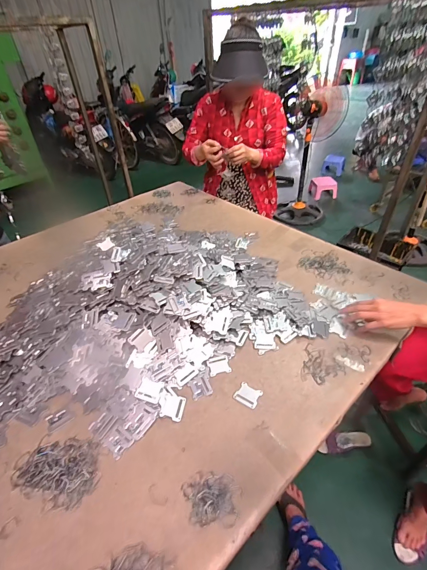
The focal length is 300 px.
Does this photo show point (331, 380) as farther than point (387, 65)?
No

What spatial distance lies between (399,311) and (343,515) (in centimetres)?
85.8

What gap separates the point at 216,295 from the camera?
2.468ft

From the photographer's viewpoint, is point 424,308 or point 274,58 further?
point 274,58

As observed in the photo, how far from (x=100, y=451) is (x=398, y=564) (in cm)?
109.2

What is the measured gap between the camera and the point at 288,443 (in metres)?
0.53

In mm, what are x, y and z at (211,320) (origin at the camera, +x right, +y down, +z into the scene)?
(-5, 88, 734)

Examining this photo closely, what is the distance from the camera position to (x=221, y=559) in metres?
0.42

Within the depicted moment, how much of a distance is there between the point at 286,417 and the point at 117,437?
0.32 metres

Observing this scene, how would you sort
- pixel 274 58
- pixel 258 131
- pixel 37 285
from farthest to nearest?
pixel 274 58 > pixel 258 131 > pixel 37 285

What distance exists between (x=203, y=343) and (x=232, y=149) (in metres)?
0.89

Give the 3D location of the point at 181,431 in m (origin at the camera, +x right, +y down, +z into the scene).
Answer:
(-0.061, 0.276, 0.564)

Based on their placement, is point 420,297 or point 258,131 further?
point 258,131

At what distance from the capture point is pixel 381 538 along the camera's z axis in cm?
100.7

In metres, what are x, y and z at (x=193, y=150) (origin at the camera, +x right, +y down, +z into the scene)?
(-0.090, -0.611, 1.362)

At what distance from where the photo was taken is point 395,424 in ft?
3.92

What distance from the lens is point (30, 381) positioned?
2.119ft

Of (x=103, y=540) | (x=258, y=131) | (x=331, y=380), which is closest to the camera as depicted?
(x=103, y=540)

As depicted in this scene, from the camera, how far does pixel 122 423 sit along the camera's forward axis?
1.879ft

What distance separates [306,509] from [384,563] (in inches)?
10.54

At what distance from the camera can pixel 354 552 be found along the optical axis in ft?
3.25

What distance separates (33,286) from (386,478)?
1.42m

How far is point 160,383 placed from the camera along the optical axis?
621mm
